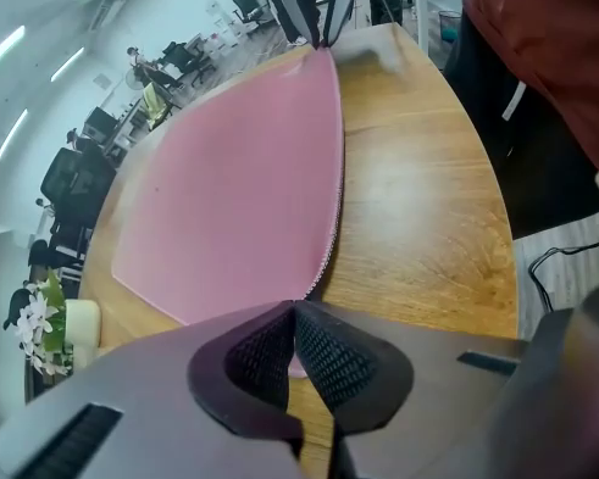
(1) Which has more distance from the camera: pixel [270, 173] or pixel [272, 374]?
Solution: pixel [270, 173]
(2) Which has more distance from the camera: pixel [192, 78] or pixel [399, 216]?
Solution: pixel [192, 78]
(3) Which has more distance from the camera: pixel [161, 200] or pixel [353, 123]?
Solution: pixel [161, 200]
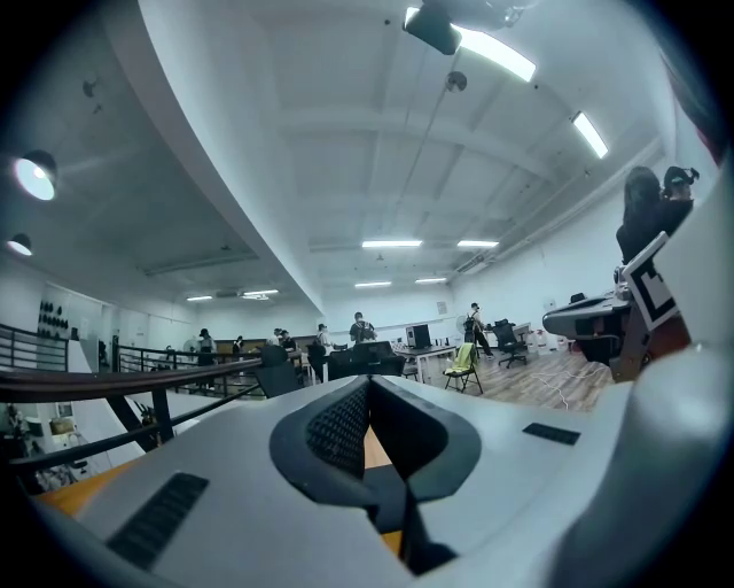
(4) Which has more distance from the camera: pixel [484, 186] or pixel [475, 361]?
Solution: pixel [484, 186]
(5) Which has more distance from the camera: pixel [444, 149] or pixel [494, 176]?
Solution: pixel [494, 176]
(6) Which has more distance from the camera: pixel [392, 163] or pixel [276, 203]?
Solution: pixel [392, 163]
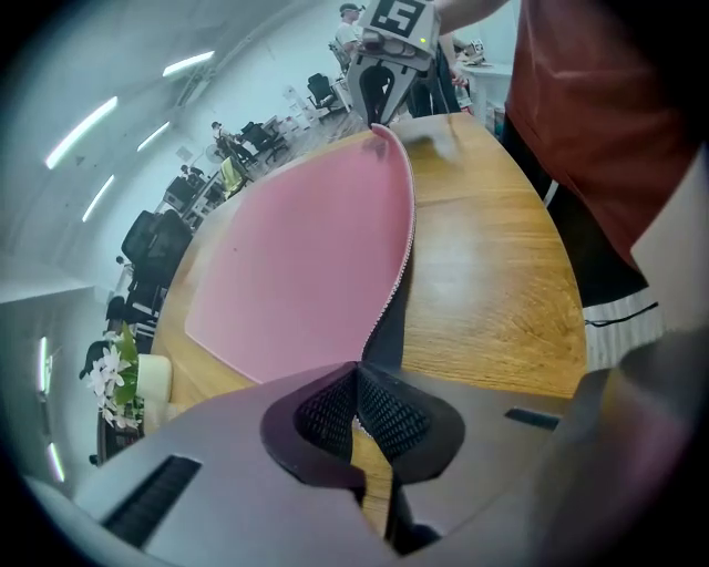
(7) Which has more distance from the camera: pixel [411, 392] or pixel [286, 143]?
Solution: pixel [286, 143]
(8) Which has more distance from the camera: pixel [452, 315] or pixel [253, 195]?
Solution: pixel [253, 195]
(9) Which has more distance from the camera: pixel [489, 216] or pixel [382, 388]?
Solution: pixel [489, 216]
